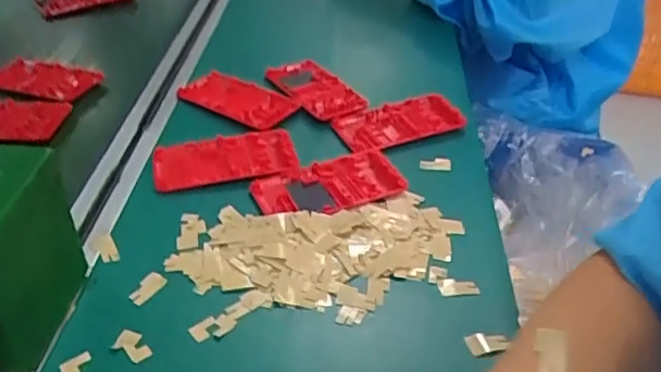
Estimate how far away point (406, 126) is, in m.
0.603
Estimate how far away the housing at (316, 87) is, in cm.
66.5
